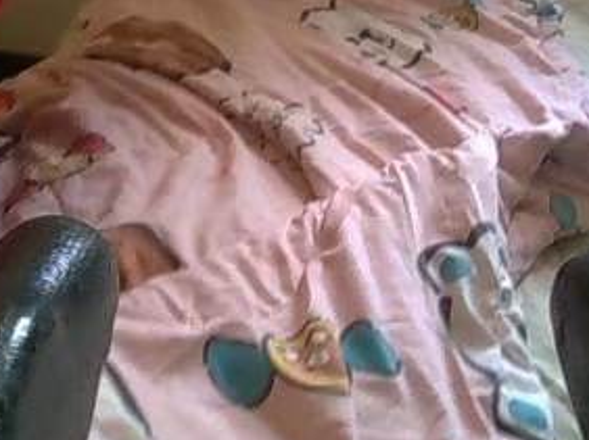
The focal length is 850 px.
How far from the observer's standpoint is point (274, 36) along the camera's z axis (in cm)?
104.9

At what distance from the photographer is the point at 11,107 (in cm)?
90.6

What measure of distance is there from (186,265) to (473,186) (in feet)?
0.823

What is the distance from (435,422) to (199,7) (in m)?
0.724

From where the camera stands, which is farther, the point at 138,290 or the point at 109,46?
the point at 109,46

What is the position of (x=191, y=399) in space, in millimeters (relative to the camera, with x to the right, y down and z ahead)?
(-59, 103, 480)

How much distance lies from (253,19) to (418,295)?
56.9cm

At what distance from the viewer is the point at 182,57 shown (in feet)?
3.057

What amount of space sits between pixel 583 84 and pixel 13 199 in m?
0.759

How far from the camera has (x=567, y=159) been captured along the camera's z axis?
80.9 centimetres

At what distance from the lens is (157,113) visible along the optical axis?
828mm

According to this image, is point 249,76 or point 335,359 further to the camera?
point 249,76

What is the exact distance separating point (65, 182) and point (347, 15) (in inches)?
23.23

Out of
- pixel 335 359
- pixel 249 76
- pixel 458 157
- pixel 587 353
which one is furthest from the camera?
pixel 249 76

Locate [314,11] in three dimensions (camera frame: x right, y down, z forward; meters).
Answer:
(0.027, -0.284, 1.156)

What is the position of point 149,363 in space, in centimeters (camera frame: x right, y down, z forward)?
(-8.4, 8.4, 48.7)

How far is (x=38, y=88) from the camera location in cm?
91.2

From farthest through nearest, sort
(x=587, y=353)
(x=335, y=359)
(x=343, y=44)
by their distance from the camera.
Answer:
(x=343, y=44), (x=335, y=359), (x=587, y=353)

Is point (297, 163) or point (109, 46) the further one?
point (109, 46)

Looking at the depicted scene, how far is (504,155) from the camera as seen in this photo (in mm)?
769

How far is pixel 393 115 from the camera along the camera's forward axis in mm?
917

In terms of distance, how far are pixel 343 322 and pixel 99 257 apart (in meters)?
0.480

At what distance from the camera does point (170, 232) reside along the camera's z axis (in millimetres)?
645
